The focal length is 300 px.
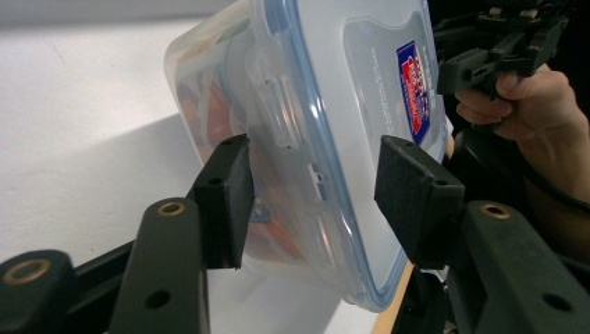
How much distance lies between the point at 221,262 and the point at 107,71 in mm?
118

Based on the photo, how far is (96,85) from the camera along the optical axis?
13.8cm

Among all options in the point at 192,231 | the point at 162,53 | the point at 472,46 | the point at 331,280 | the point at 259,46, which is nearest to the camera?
the point at 192,231

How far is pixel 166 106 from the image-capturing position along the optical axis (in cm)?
15.7

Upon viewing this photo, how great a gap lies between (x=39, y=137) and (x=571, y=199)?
1.423 feet

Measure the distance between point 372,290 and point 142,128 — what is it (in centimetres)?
12.4

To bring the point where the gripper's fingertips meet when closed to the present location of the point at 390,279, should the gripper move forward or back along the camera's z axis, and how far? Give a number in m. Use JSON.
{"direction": "forward", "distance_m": 0.024}

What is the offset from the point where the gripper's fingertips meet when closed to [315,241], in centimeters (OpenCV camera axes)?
(-0.3, 2.2, 0.1)

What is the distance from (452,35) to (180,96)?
0.236 meters

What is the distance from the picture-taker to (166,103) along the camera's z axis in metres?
0.158

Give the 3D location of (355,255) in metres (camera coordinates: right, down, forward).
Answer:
(0.022, 0.031, 0.105)

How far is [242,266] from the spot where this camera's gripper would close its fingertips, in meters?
0.060

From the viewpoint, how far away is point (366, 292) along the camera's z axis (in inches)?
4.29

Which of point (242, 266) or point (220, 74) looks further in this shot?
point (242, 266)

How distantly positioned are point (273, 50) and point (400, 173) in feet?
0.177

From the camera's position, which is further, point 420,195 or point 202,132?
point 202,132

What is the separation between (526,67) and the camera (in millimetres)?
208

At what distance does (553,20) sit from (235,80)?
262 millimetres

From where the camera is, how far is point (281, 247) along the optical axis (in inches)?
5.24

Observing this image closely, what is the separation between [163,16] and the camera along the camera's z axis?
0.183 m

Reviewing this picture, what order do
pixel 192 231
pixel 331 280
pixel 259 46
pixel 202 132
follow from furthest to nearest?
pixel 202 132 → pixel 331 280 → pixel 259 46 → pixel 192 231

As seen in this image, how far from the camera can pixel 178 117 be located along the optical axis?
15.9 centimetres

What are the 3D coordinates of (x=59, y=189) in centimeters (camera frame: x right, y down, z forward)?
(-8.8, 0.9, 11.2)

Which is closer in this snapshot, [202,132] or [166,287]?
[166,287]

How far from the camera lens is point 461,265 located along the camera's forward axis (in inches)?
2.87

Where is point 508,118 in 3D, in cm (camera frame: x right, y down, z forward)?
(20.6, -4.5, 28.6)

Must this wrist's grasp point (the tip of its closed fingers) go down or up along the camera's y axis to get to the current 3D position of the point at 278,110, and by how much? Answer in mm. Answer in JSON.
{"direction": "up", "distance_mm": 25}
